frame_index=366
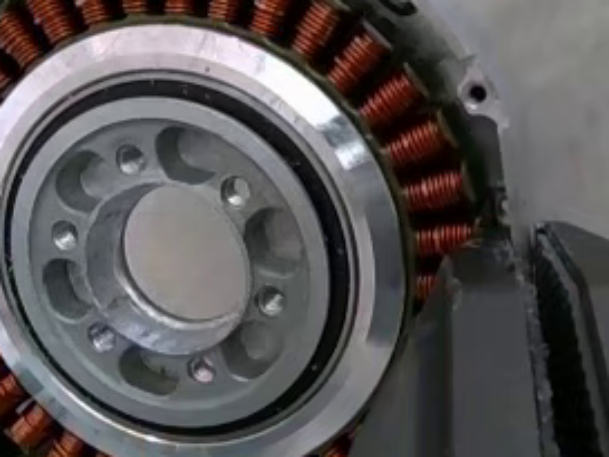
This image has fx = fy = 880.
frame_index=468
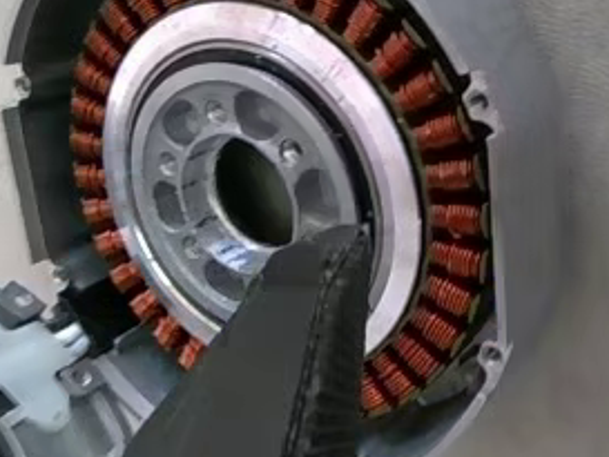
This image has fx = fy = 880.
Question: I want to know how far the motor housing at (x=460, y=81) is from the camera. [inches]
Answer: 4.4 inches from the camera.

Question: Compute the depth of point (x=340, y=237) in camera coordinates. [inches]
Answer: It's about 4.7 inches away.

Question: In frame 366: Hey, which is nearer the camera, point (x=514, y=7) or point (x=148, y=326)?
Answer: Point (x=148, y=326) is nearer.

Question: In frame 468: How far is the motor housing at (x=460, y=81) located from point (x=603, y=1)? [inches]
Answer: Roughly 1.0 inches.

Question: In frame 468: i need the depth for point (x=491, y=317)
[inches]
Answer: About 4.9 inches from the camera.

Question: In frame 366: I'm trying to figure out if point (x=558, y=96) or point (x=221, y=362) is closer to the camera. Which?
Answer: The closer one is point (x=221, y=362).

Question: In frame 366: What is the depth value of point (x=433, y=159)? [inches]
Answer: Somewhere near 4.0 inches.

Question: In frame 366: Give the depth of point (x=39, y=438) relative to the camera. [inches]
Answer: Estimated at 5.1 inches.

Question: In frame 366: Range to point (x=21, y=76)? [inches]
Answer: The depth is 4.6 inches.

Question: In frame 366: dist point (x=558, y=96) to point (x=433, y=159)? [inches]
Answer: approx 2.0 inches

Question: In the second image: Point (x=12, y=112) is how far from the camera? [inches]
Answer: Approximately 6.2 inches.

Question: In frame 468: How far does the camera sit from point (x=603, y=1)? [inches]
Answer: Looks like 4.7 inches.

